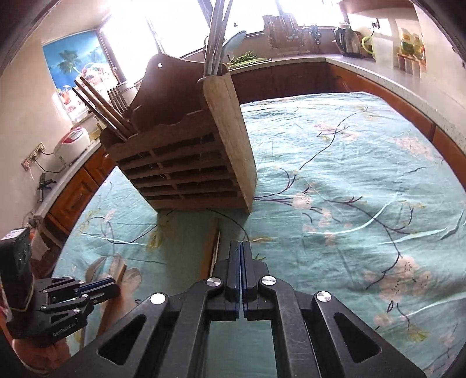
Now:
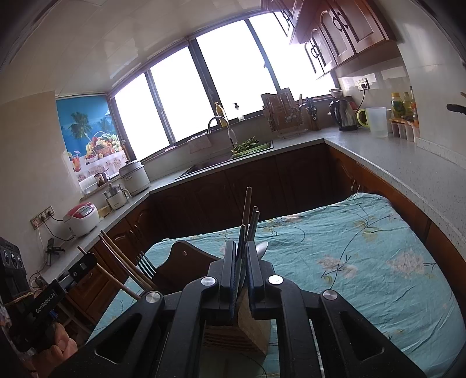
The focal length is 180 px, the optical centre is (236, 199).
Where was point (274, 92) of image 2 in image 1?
[277, 14]
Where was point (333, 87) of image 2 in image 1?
[342, 21]
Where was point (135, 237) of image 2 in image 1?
hidden
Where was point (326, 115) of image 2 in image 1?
[330, 41]
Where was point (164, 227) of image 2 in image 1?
hidden
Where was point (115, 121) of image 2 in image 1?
[106, 51]
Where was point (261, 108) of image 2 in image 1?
[262, 29]
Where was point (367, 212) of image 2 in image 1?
[366, 103]
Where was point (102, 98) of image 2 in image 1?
[91, 33]
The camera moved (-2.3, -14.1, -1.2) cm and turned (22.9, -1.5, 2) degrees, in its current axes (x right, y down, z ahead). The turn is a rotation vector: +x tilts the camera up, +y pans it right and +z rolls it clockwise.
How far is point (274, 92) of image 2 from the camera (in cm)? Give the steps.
In image 1: (277, 14)
Lens distortion: too large to triangulate
Estimated depth ~ 157.0 cm
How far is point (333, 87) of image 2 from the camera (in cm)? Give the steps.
In image 1: (342, 21)
Lens distortion: too large to triangulate
Estimated depth ~ 139.2 cm
